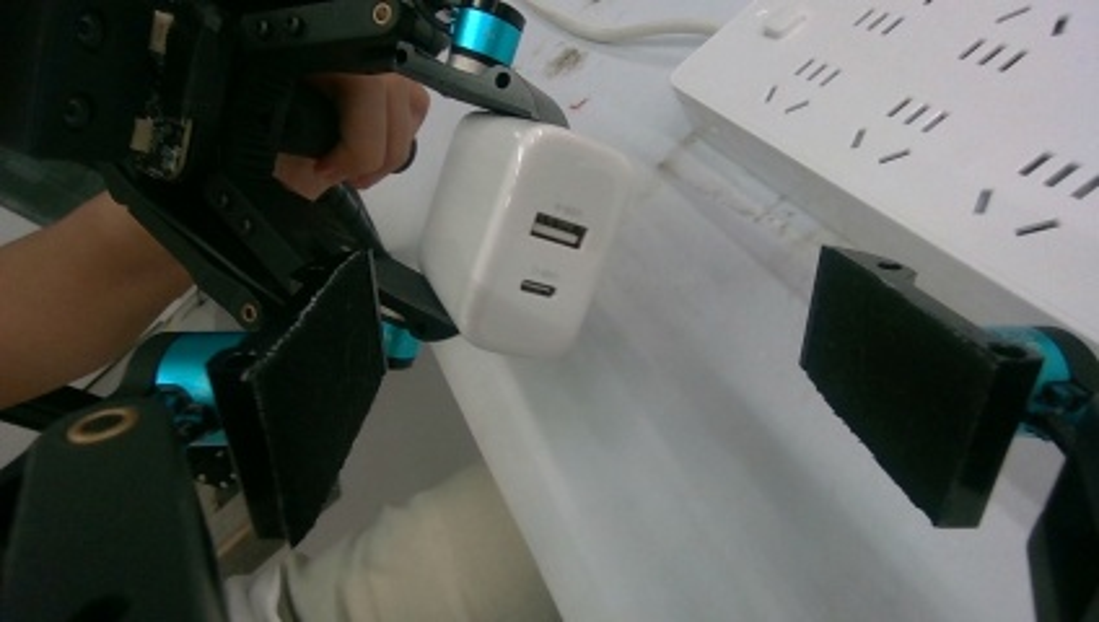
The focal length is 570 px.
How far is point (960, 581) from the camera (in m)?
0.130
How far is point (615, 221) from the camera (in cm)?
11.7
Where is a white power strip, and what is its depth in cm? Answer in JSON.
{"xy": [905, 110], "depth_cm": 16.8}
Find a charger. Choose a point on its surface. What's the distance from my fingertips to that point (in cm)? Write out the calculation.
Where the fingertips would meet: pixel (593, 343), depth ≈ 11.2 cm
Charger: pixel (535, 185), depth ≈ 11.1 cm
Ahead = object depth - fingertip depth = 11.1 - 11.2 = -0.1 cm
Right of the fingertips ≈ -1.1 cm
Down from the fingertips ≈ -3.1 cm
Straight-line distance = √(ahead² + right² + down²) = √((-0.1)² + (-1.1)² + (-3.1)²) = 3.3 cm
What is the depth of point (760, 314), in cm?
19.4
